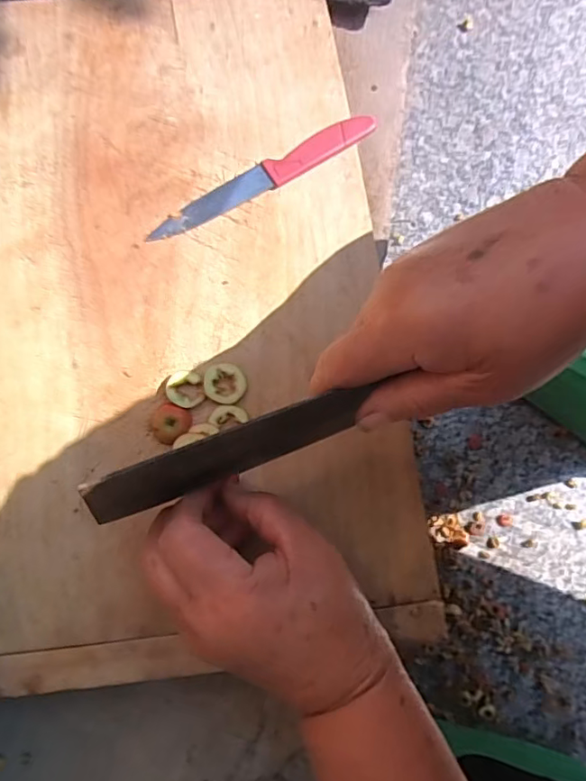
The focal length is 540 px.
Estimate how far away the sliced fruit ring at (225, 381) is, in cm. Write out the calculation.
Endpoints: (203, 384), (247, 384)
Real span ≈ 2.7 cm
Span in pixels = 247 - 203 = 44 px
Depth = focal length · real span / span in pixels = 540 · 2.7 / 44 = 33.1 cm
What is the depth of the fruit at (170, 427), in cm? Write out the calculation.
Endpoints: (180, 407), (160, 443)
Real span ≈ 2.5 cm
Span in pixels = √((180 - 160)² + (443 - 407)²) = 41 px
Depth = focal length · real span / span in pixels = 540 · 2.5 / 41 = 32.9 cm
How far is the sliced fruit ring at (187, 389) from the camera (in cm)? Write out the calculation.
Endpoints: (164, 390), (203, 390)
Real span ≈ 2.4 cm
Span in pixels = 203 - 164 = 39 px
Depth = focal length · real span / span in pixels = 540 · 2.4 / 39 = 33.2 cm
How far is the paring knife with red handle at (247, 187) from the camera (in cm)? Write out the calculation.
Endpoints: (146, 239), (374, 119)
Real span ≈ 17.1 cm
Span in pixels = √((374 - 146)² + (239 - 119)²) = 258 px
Depth = focal length · real span / span in pixels = 540 · 17.1 / 258 = 35.8 cm
